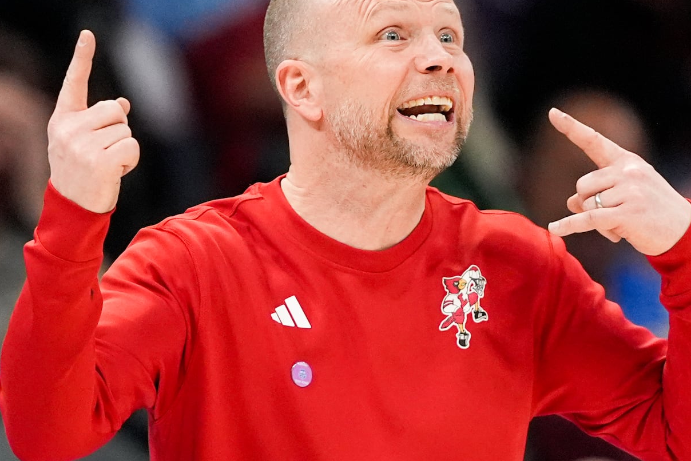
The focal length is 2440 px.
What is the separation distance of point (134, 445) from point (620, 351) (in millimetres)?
3268

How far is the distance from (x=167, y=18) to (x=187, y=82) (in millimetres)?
460

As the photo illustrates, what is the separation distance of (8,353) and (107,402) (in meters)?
0.36

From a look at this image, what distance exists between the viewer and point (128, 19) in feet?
36.0

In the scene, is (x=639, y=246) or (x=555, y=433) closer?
(x=639, y=246)

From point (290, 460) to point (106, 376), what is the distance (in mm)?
596

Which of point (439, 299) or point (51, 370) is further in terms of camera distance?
point (439, 299)

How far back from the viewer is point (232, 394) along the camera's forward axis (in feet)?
17.5

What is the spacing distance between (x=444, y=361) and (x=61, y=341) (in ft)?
4.28

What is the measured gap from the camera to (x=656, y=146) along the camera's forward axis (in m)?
11.9

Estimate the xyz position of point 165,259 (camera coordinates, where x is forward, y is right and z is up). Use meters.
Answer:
(5.32, -0.39, -0.06)

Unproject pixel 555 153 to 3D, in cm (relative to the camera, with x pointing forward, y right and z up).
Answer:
(1120, 96, 35)

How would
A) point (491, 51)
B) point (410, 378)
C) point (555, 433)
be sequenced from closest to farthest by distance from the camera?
point (410, 378)
point (555, 433)
point (491, 51)

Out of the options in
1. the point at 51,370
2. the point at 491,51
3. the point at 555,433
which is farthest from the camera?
the point at 491,51

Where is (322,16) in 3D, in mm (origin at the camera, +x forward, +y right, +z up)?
(5864, -56, 513)

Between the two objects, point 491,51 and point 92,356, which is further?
point 491,51

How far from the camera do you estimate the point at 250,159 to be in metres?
10.7

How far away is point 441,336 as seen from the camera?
5.61 m

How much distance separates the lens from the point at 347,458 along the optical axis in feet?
17.4

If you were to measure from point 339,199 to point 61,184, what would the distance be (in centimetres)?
133

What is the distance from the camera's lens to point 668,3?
12.5 meters

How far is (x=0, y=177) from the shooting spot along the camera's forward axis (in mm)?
9553

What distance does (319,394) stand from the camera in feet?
17.5
